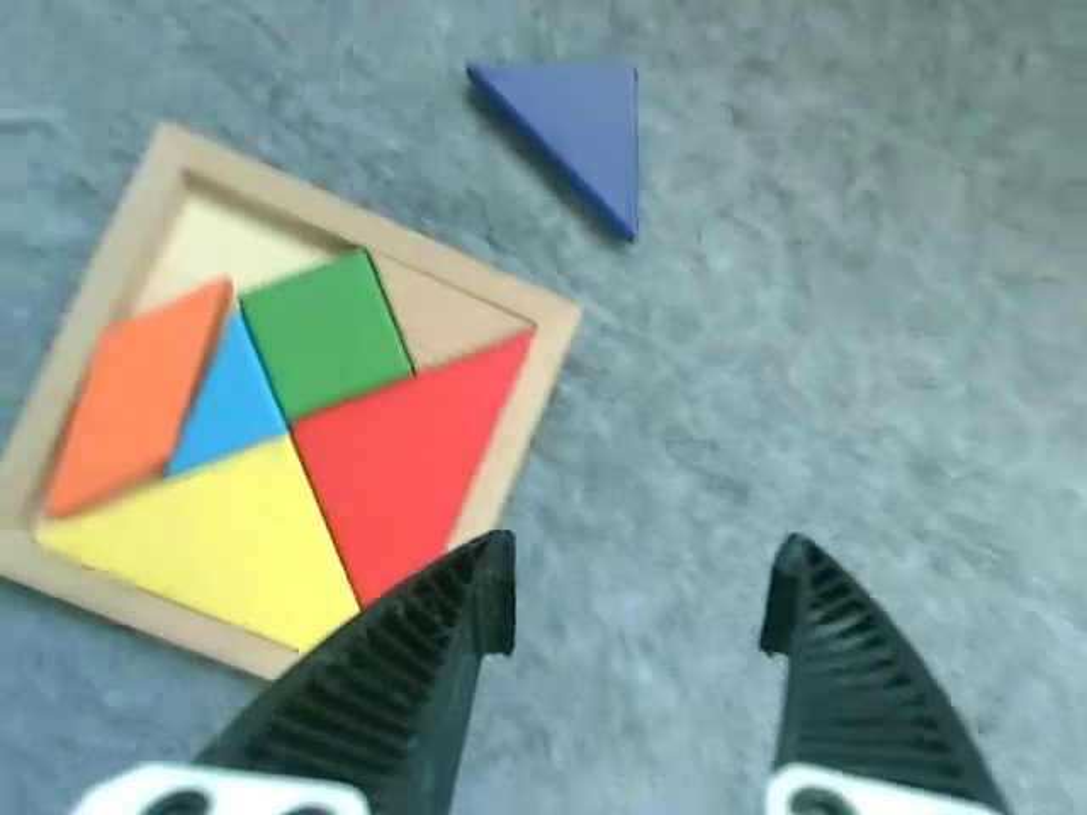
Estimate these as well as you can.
<question>Suppose a robot drags the small blue triangle near column 230, row 399 a little to the right. Relative to the image, is that away from the centre or toward the centre?</question>
<answer>Toward the centre</answer>
<question>If the box drawn around the yellow triangle near column 206, row 535 is expanded until it covers the red triangle near column 416, row 449 too, which vertical edge of the box stays where it was, the right or left one?</question>
<answer>Left</answer>
<question>Which would be the incorrect pick if the instruction was 'take the one on the right in this view', the green square or the orange parallelogram?</question>
<answer>The orange parallelogram</answer>
<question>To drag a selection box from the center of the green square to the center of the yellow triangle near column 206, row 535 in top-origin pixel coordinates, would the y displacement be positive or negative?</question>
<answer>Positive</answer>
<question>If rows were numbered upward starting from the bottom edge, which of the small blue triangle near column 230, row 399 or the yellow triangle near column 206, row 535 would be in a lower-numbered row?</question>
<answer>The yellow triangle</answer>
<question>If one sentence says the orange parallelogram is not left of centre and another says the orange parallelogram is not right of centre, which sentence is correct, the first or the second?</question>
<answer>The second</answer>
